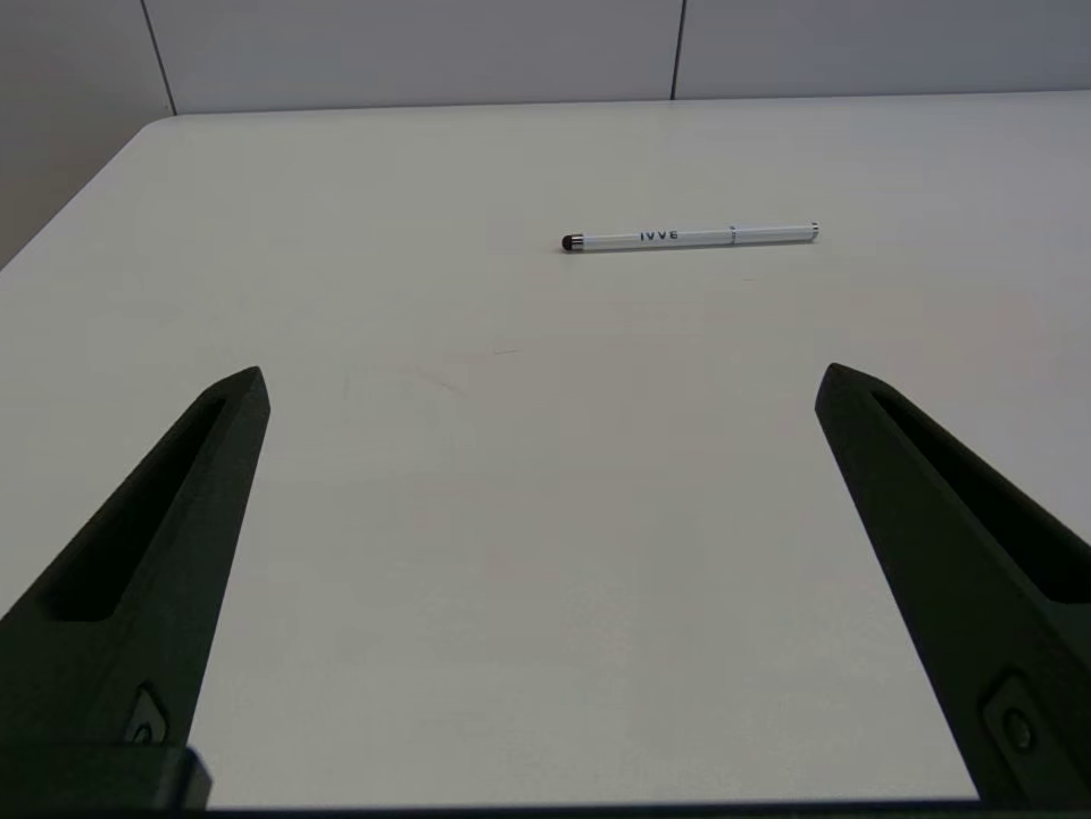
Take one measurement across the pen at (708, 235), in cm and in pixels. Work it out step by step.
True size ≈ 14.3 cm
Edge pixels: (561, 242), (818, 231)
Size in the image = √((818 - 561)² + (242 - 231)²) = 257 px
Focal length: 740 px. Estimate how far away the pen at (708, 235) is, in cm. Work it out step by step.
Depth = focal length × true size / size in the image = 740 × 14.3 / 257 = 41.2 cm
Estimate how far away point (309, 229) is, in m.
0.43
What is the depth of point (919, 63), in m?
0.58
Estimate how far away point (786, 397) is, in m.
0.30
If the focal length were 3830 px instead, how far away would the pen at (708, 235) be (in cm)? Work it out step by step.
Depth = focal length × true size / size in the image = 3830 × 14.3 / 257 = 213.1 cm
